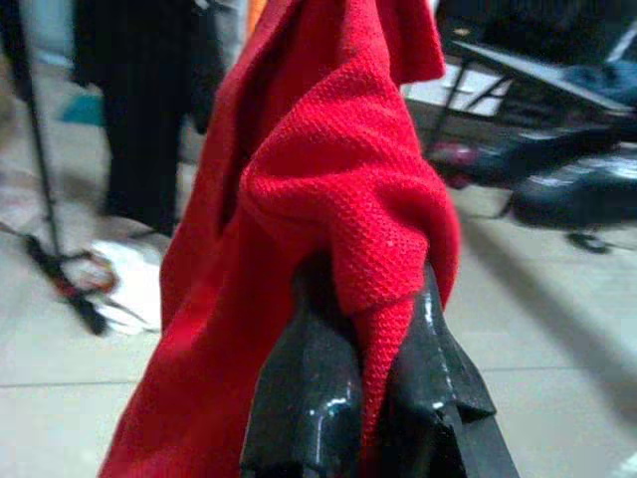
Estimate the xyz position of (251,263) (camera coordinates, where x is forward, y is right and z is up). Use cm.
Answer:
(10.2, -1.8, -0.6)

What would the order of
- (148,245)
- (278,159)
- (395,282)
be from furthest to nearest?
(148,245) > (278,159) > (395,282)

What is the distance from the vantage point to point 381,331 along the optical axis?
6.2 cm

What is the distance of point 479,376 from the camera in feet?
0.21

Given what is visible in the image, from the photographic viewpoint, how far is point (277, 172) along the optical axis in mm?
84

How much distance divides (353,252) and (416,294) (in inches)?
0.47

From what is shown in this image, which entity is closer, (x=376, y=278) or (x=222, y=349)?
(x=376, y=278)

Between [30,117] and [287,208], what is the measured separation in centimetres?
93.5

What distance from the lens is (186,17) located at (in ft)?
2.83

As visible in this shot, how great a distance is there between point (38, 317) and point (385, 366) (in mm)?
1080

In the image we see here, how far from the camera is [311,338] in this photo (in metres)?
0.06

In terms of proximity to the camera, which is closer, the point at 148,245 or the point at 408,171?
the point at 408,171

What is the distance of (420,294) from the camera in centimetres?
6.5

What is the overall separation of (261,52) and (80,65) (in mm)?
1009

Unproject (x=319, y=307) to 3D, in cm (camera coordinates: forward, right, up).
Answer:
(6.5, 0.0, -1.1)

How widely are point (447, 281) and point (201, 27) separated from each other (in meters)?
0.95

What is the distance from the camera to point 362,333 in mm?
63

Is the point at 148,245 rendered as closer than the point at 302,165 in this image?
No

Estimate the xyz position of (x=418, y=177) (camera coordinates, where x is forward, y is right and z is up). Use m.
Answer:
(0.072, 0.017, 0.011)

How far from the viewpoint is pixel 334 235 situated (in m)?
0.07

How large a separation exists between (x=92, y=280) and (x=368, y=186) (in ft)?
3.59

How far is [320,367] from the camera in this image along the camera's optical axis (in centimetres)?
5.9

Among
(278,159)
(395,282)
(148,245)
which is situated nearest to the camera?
(395,282)
